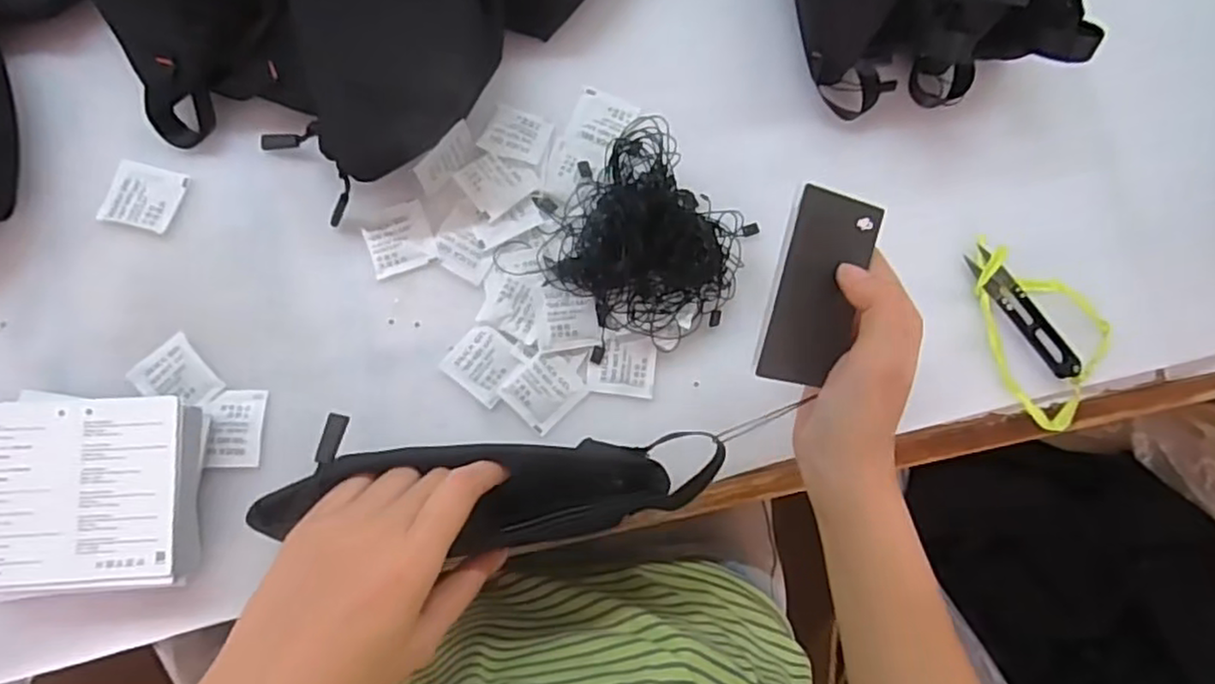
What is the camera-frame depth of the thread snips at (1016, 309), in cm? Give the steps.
Opposite edges: (976, 257), (1075, 377)
Physical size parallel to the image plane ≈ 10.3 cm
Apparent size = √((1075 - 976)² + (377 - 257)²) = 156 px
Focal length ≈ 680 px
Distance from the camera = focal length · physical size / apparent size = 680 · 10.3 / 156 = 44.9 cm
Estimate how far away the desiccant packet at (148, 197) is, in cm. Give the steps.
Opposite edges: (108, 188), (179, 206)
Physical size parallel to the image plane ≈ 4.2 cm
Apparent size = √((179 - 108)² + (206 - 188)²) = 73 px
Distance from the camera = focal length · physical size / apparent size = 680 · 4.2 / 73 = 39.1 cm
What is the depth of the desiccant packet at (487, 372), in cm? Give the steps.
Opposite edges: (443, 357), (498, 402)
Physical size parallel to the image plane ≈ 4.2 cm
Apparent size = √((498 - 443)² + (402 - 357)²) = 71 px
Distance from the camera = focal length · physical size / apparent size = 680 · 4.2 / 71 = 40.2 cm
